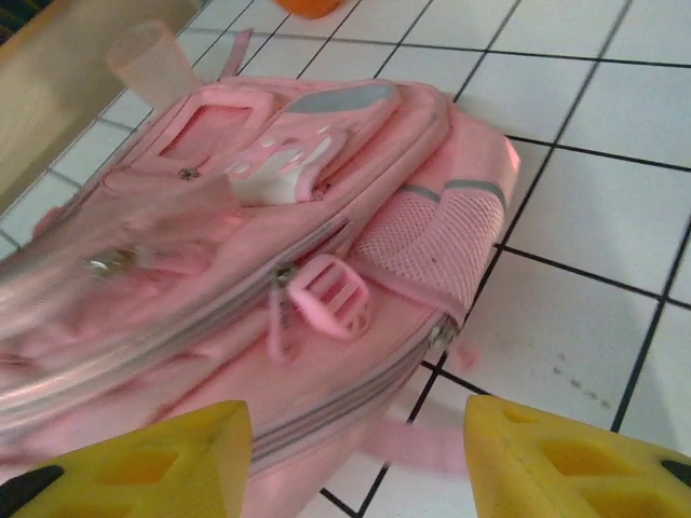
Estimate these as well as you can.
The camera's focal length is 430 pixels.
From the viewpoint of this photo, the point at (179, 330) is 18cm away.
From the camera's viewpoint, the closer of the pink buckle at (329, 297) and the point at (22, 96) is the pink buckle at (329, 297).
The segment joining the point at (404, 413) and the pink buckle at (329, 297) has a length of 12cm.
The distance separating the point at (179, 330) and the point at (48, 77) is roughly 65cm.
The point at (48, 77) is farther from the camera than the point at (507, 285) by 33cm.
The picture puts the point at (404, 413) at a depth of 27cm.
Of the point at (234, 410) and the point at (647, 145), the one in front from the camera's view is the point at (234, 410).
